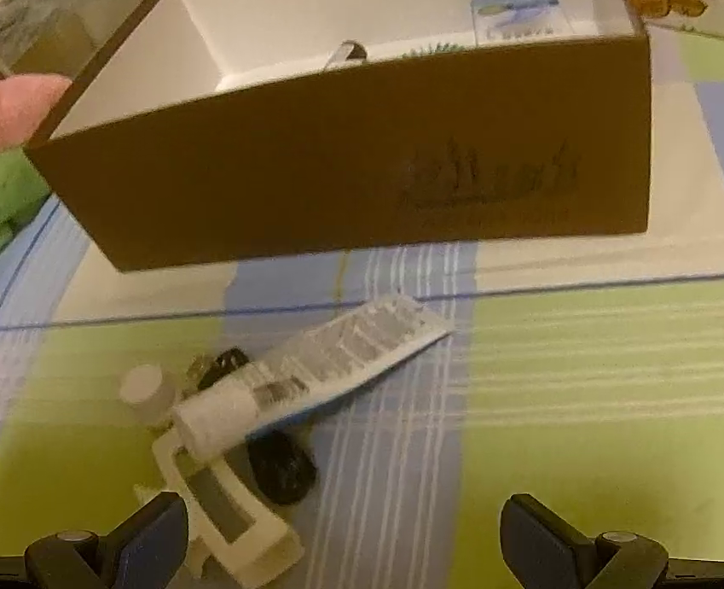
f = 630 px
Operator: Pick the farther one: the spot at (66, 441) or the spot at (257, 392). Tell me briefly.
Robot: I think the spot at (66, 441).
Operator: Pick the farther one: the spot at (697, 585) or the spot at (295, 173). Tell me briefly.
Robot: I think the spot at (295, 173).
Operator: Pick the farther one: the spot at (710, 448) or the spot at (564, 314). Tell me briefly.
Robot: I think the spot at (564, 314).
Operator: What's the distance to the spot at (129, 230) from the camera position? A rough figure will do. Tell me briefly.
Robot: About 38 cm.
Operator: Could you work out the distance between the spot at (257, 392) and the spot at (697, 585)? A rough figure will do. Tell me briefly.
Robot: It comes to 21 cm.
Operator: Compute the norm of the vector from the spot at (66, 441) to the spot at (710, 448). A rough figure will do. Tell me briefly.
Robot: Around 34 cm.
